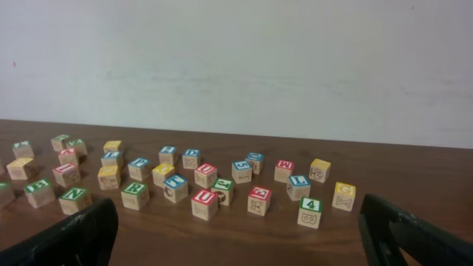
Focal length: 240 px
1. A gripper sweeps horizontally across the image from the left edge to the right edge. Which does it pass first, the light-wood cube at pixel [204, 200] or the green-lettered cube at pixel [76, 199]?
the green-lettered cube
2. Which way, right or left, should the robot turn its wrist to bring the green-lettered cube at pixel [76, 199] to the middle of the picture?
left
